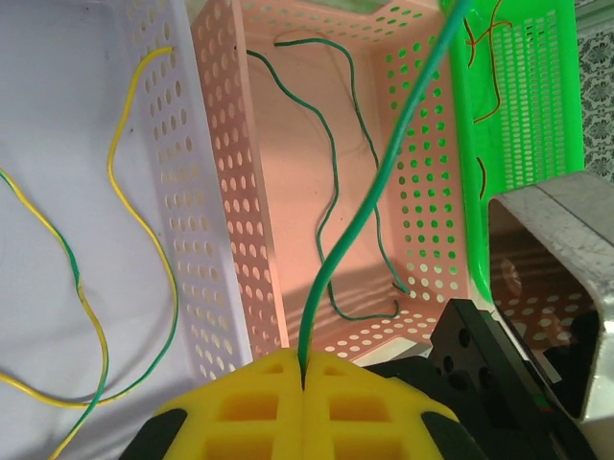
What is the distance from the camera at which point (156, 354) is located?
0.260 metres

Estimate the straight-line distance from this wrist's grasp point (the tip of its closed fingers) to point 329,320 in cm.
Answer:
26.4

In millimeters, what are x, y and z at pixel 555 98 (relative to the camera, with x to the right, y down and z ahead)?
(321, -170, 468)

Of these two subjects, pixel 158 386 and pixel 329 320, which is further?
pixel 329 320

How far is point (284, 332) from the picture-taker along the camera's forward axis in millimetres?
224

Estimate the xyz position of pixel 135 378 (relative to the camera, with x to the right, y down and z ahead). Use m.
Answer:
(-0.111, 0.098, 0.252)

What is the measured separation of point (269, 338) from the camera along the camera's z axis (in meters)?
0.241

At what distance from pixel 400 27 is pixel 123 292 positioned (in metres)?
0.314

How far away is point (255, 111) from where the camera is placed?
0.302 meters

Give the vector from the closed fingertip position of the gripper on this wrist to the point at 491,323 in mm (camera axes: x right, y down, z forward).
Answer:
(67, -2, 40)

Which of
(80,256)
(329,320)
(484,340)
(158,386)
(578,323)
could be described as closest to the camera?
(578,323)

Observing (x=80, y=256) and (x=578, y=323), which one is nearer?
(x=578, y=323)

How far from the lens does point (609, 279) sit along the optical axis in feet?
0.207

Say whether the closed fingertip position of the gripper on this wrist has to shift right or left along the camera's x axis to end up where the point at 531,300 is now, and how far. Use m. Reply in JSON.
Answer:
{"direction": "right", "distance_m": 0.053}

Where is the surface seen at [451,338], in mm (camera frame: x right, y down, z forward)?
(56, 39, 139)

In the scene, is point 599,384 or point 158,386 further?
point 158,386

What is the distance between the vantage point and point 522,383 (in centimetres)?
11.3

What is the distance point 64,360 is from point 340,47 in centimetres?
32.5

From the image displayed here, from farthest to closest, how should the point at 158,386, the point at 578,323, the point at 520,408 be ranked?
1. the point at 158,386
2. the point at 520,408
3. the point at 578,323

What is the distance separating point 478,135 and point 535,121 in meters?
0.074

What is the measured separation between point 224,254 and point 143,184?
9.3 cm

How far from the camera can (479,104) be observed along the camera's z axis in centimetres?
49.4

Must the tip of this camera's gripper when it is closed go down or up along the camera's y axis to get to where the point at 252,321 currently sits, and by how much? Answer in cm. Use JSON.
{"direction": "down", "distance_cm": 2.7}

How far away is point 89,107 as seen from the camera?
0.232 metres

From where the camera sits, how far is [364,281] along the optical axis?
378 millimetres

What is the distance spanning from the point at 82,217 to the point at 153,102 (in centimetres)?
8.3

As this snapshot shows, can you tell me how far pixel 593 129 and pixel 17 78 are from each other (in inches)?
29.82
